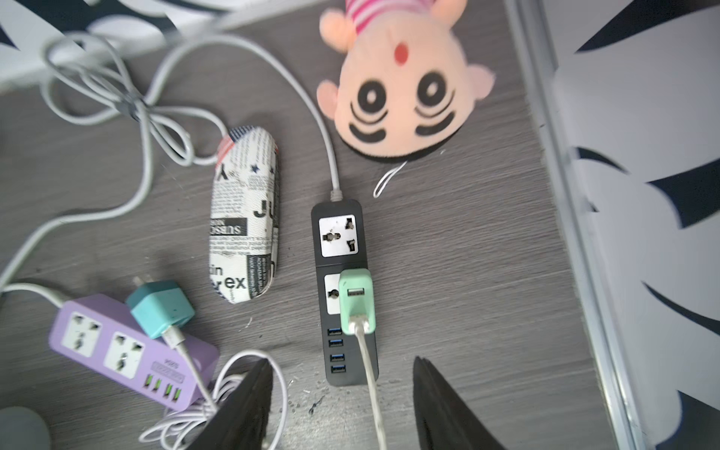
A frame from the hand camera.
Under 4 cm from my fingertips to the mint green charger at 353,307? Reply YES or NO. NO
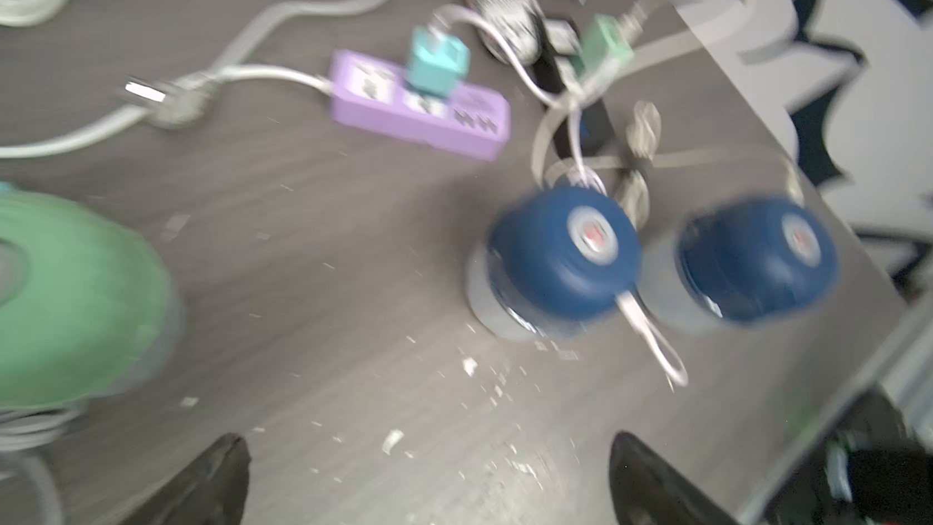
Under 30 cm from my fingertips to the mint green grinder at 2,294? Reply YES or NO. YES
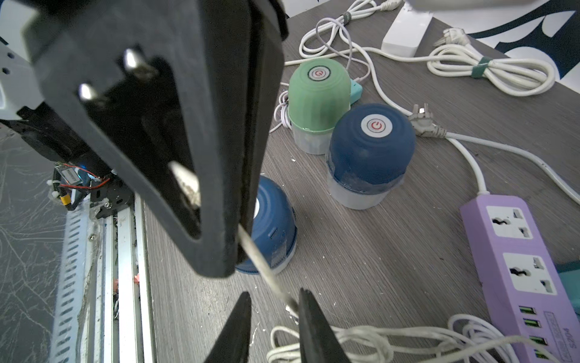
Under 60 cm from my fingertips to the purple power strip at 517,251? Reply YES or NO. YES
